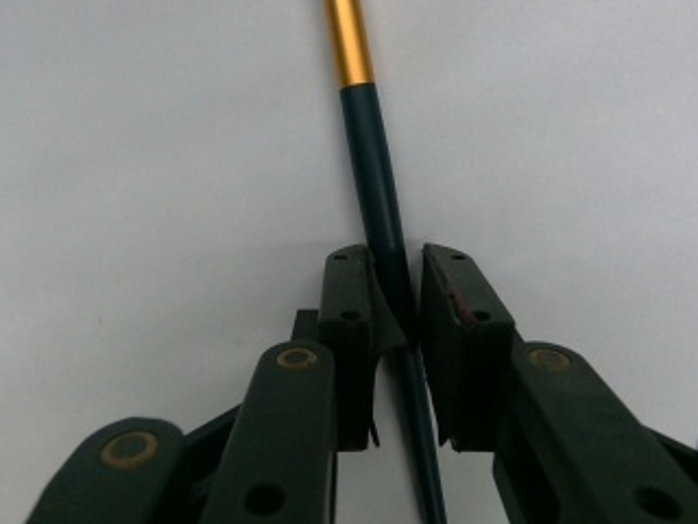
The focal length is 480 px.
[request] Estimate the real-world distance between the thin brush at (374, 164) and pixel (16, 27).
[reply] ~77 mm
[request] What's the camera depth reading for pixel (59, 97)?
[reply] ~97 mm
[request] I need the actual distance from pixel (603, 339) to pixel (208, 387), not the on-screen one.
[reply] ~92 mm
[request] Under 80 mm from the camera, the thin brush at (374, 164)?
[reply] no
